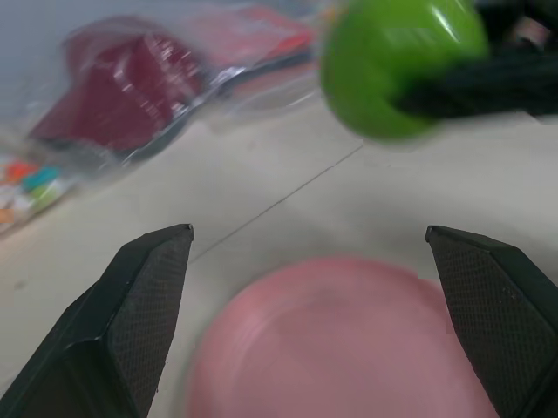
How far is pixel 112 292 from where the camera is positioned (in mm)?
63

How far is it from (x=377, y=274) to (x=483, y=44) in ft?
0.536

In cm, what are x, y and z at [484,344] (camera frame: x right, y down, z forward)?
(4.3, 2.9, 7.2)

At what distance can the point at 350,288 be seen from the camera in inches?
10.32

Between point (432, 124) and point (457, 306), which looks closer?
point (457, 306)

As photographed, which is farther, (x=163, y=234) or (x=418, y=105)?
(x=418, y=105)

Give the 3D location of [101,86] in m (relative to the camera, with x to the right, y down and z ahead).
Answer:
(-0.205, -0.143, 0.392)

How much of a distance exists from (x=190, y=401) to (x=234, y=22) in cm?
50.7

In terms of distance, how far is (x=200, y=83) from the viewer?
0.420 metres

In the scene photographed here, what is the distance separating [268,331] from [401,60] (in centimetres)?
19.0

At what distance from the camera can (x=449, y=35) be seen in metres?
0.135

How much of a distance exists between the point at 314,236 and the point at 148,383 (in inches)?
9.79

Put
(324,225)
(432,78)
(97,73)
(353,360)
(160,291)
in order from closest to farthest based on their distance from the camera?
(160,291), (432,78), (353,360), (324,225), (97,73)

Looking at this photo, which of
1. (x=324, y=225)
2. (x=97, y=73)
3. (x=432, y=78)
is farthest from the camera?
(x=97, y=73)

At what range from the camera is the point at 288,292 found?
261 mm

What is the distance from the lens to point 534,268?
7.0cm

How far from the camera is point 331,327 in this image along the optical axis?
24.4cm

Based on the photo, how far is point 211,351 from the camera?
0.754 ft

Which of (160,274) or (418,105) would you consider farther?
(418,105)

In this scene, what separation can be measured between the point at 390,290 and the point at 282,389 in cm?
10.2

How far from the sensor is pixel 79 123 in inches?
15.38

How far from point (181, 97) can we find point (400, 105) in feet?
1.070

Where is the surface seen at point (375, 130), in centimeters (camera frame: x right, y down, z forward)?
(4.5, -3.8, 16.0)
